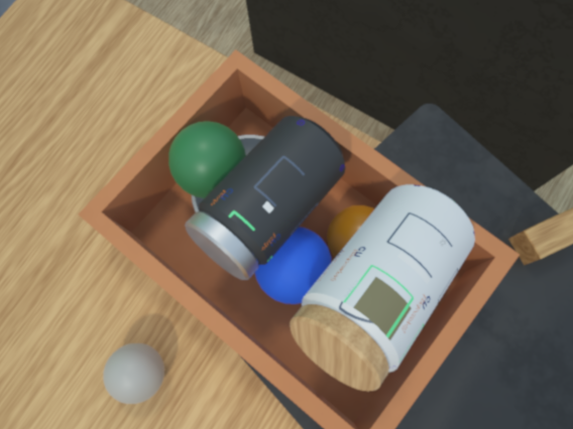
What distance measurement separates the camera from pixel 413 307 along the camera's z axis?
30.5 cm

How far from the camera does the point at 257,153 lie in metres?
0.363

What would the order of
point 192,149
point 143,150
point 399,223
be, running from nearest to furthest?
point 399,223 → point 192,149 → point 143,150

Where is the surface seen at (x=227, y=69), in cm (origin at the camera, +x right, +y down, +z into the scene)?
(-5.3, -13.0, 43.2)

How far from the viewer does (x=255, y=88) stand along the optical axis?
1.443 feet

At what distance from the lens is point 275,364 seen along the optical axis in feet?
1.188

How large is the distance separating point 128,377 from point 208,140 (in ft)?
0.664

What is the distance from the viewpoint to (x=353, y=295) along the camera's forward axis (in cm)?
29.7

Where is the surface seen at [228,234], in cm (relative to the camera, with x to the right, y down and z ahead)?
(-4.0, 1.4, 33.3)

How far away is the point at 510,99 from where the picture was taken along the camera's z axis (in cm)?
83.9

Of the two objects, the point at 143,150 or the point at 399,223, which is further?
the point at 143,150

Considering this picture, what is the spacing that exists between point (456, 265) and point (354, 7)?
668 millimetres

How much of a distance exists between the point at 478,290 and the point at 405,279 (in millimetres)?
101

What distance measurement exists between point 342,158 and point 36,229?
313 mm

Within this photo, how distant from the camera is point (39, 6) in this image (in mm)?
547

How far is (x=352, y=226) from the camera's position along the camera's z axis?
404mm

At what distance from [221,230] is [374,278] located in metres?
0.110

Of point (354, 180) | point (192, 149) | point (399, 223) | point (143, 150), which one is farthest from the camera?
point (354, 180)

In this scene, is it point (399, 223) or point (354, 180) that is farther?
point (354, 180)

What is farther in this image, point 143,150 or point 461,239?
point 143,150

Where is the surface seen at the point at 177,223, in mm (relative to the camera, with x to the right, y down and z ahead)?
(-107, 8, 470)

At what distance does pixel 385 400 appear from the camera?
368 mm

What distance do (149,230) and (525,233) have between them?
1.145 feet
